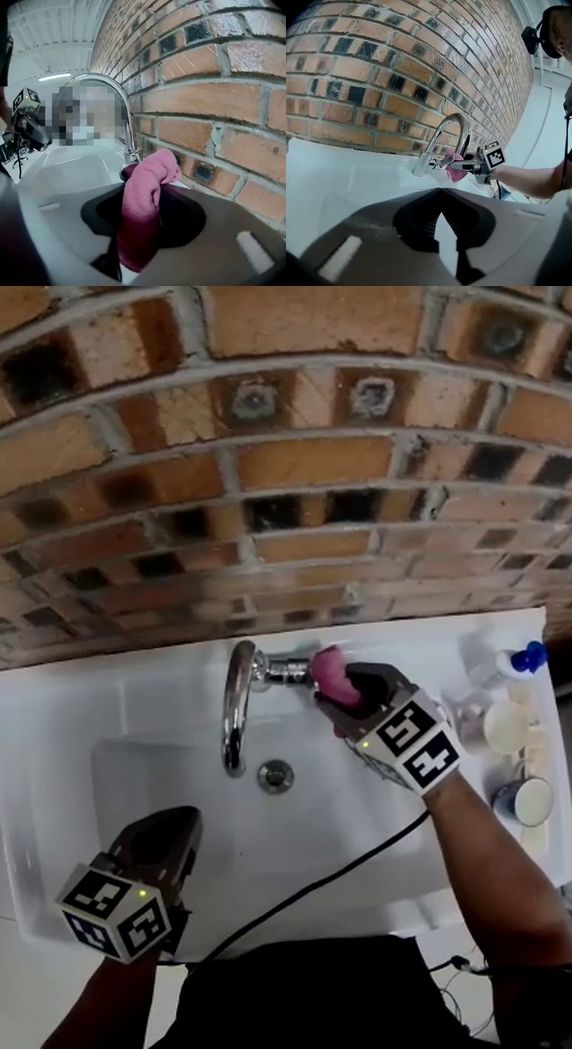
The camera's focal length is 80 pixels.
Give me the depth of the faucet seen at <464, 135>. A rough figure will do. Don't use digits.
=> Fifteen centimetres
For the spot at pixel <360, 145> and the spot at pixel <501, 155>, whose distance to the camera is larger?
=> The spot at pixel <360, 145>
Using depth, how far is the spot at pixel <422, 85> from the spot at pixel <437, 92>? A rough figure will do. Don't use digits.
=> Six centimetres
Distance of the spot at pixel <478, 84> from the lens? A rough figure will do. Don't use digits.
=> Thirty-one centimetres
From the camera's point of view, how much farther is the spot at pixel <417, 167> than the spot at pixel <422, 85>? A rough figure will do. Don't use digits.
=> Seven centimetres
Give me the depth of the spot at pixel <391, 106>. A rough figure will do. Don't use digits.
=> Twenty-three centimetres
Let me know the depth of the spot at pixel <437, 92>. A rough figure will do. Don't use digits.
=> Twenty-seven centimetres
